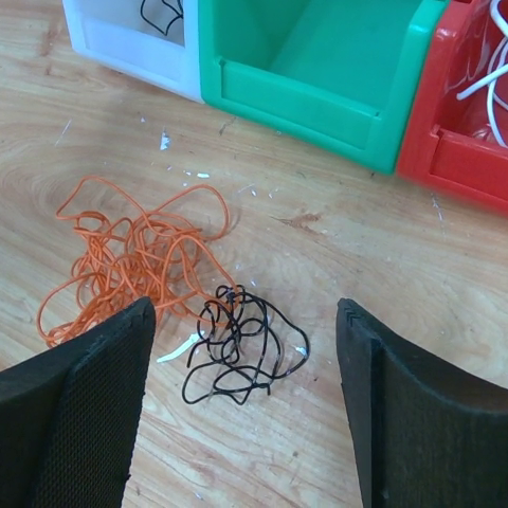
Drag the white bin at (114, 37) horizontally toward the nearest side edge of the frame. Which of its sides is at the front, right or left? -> left
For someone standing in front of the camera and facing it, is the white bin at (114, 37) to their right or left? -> right
